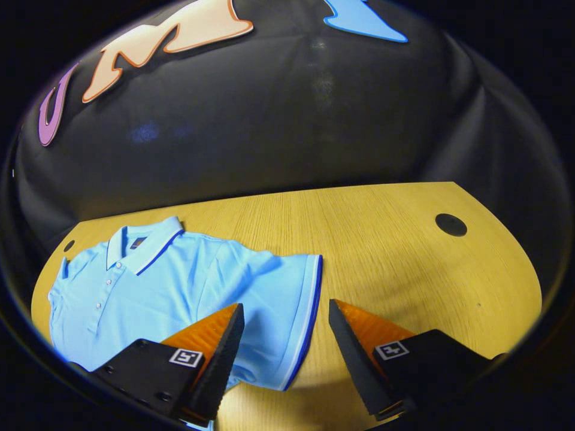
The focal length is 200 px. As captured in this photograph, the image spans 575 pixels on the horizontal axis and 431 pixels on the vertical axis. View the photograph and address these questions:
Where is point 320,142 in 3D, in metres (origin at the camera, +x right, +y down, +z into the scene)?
(0.054, -0.136, 0.290)

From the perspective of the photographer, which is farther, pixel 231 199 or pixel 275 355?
pixel 231 199

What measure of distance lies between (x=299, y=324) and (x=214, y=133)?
31.3cm

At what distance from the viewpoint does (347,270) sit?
183 mm

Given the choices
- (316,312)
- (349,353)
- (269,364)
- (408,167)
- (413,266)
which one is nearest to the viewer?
(349,353)

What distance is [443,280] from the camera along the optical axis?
0.143 metres

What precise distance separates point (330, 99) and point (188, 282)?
34.2cm

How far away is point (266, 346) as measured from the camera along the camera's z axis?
12.1 centimetres

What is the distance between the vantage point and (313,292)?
0.163 metres

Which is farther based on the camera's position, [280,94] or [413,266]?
[280,94]

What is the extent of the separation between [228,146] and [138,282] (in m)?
0.270

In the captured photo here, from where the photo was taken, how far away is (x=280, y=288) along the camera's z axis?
168 mm

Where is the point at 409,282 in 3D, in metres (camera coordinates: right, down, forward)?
(0.124, 0.076, 0.155)

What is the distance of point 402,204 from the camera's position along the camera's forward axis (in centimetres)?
27.7

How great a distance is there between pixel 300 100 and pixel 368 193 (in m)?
0.210

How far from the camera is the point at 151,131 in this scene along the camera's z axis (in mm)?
243

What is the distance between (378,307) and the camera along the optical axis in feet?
0.458

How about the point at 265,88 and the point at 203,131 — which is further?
the point at 203,131

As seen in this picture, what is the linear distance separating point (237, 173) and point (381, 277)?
284mm

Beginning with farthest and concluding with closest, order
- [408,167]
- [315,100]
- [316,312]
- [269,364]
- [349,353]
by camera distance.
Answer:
[408,167], [315,100], [316,312], [269,364], [349,353]

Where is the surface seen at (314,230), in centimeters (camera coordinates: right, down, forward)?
(3.5, 2.2, 24.7)

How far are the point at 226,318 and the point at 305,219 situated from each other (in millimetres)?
188

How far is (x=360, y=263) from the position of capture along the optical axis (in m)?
0.189
